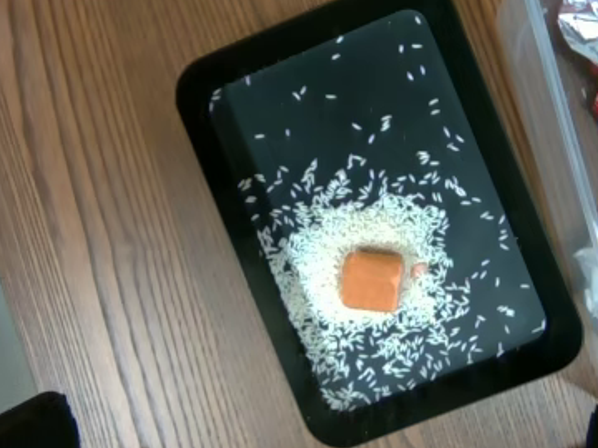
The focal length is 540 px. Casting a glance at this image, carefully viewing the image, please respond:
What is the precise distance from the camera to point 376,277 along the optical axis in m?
0.352

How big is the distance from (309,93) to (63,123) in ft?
0.602

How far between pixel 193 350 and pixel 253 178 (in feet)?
0.439

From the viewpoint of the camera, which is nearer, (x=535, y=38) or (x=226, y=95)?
(x=535, y=38)

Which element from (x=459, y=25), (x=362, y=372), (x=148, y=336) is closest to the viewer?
(x=459, y=25)

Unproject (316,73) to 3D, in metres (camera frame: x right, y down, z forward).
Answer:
(0.013, -0.105, 0.380)

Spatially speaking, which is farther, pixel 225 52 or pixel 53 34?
pixel 53 34

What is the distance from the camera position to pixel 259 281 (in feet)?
1.259

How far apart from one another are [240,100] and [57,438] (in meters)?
0.321

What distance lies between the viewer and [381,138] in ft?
1.228

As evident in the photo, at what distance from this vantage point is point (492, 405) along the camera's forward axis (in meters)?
0.370

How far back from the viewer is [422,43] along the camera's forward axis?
36.9cm

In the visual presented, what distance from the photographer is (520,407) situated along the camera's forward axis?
368 millimetres

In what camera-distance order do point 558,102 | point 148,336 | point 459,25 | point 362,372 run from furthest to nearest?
point 148,336
point 362,372
point 459,25
point 558,102

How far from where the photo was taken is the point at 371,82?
1.229 feet

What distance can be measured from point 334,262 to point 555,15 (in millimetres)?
225

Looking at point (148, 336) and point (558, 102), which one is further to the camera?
point (148, 336)

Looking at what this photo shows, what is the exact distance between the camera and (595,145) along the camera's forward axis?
355mm

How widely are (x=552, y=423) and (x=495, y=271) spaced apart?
4.55 inches

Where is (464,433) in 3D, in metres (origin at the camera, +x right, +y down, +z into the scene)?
(0.118, 0.149, 0.373)

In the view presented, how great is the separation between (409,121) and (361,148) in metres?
0.038

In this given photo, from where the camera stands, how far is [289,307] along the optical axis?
1.264 ft

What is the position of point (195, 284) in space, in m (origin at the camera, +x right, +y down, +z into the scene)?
(-0.075, 0.044, 0.398)
